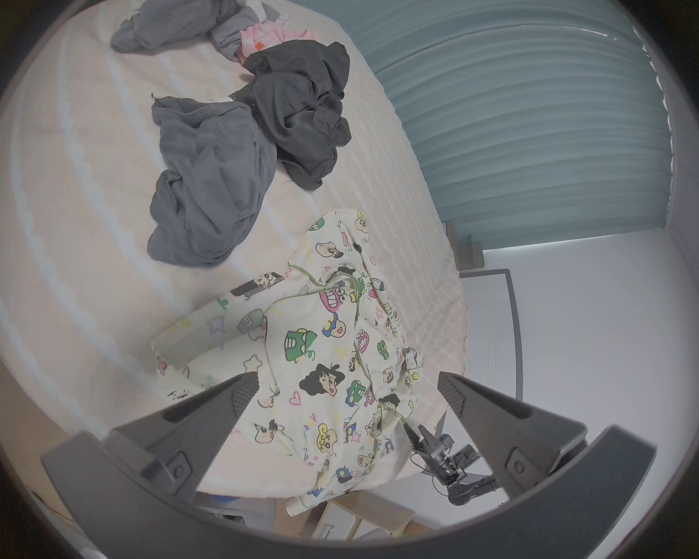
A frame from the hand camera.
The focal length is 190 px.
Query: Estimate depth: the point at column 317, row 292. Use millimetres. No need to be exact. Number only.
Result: 268
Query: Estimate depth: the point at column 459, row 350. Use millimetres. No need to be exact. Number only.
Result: 814
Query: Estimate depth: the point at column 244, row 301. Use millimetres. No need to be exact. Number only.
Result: 197
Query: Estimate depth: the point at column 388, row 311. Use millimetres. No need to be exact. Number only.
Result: 431
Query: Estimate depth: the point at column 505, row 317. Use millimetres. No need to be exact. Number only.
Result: 1055
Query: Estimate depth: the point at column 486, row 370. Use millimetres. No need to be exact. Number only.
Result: 907
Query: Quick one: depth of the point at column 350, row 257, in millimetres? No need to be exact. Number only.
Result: 342
